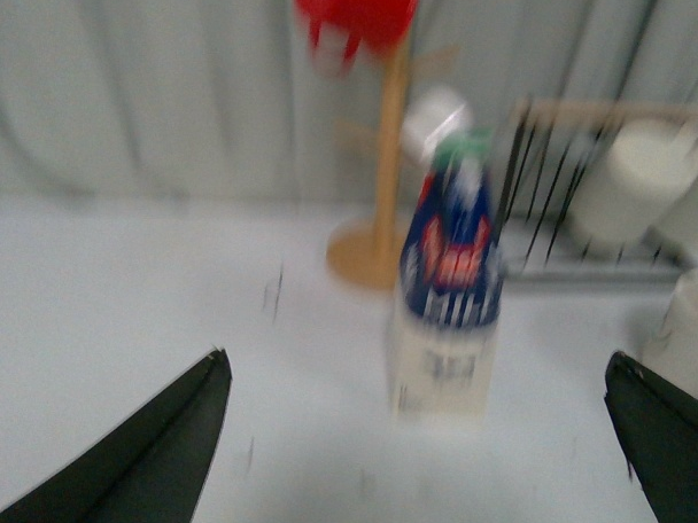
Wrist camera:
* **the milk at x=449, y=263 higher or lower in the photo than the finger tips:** Higher.
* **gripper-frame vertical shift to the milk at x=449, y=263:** 5.8cm down.
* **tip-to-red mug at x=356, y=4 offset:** 1.6cm left; 6.4cm up; 28.3cm forward.
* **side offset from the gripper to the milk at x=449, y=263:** 3.6cm right.
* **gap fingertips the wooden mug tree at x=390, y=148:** 35.0cm.
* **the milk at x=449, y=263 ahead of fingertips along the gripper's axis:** 13.7cm.
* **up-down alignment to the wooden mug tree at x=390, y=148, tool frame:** 5.6cm down.
